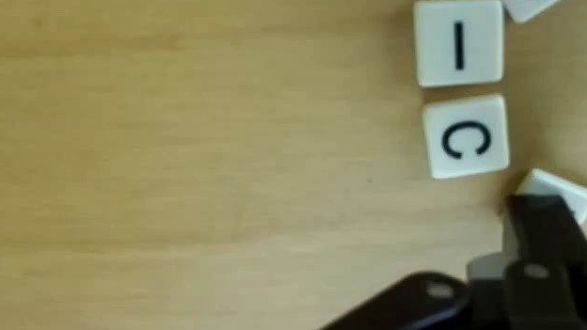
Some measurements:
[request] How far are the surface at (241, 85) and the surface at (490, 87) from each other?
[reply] ~2.2 in
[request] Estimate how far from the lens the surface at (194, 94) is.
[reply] ~6.3 in
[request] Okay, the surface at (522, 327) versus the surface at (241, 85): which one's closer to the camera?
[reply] The surface at (522, 327)
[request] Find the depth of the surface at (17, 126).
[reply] ~6.7 in
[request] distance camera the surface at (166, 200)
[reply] ~6.9 in
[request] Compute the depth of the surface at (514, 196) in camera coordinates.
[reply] ~6.2 in
